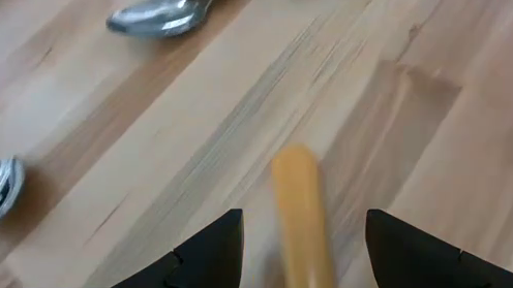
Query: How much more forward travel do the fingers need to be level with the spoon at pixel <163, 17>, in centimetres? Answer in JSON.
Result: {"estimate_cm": 10.5}
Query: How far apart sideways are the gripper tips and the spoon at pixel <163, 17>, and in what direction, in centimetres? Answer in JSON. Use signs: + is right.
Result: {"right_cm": -7.2}
